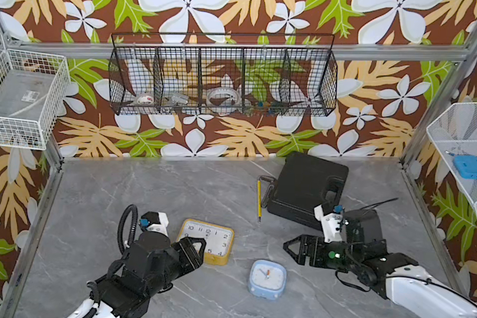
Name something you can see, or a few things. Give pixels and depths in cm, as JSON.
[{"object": "blue object in basket", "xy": [473, 168], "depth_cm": 84.5}, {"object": "black wire basket", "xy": [267, 75], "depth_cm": 98.2}, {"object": "yellow pencil", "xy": [260, 188], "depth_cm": 115.0}]
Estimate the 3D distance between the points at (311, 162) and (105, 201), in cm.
65.3
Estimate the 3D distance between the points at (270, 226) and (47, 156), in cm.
76.3
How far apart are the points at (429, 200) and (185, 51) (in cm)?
86.9
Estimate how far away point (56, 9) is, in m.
0.882
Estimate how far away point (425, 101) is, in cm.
109.2
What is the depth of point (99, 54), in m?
0.923
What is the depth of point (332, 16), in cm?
89.5
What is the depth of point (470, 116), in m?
0.968
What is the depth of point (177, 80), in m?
1.004
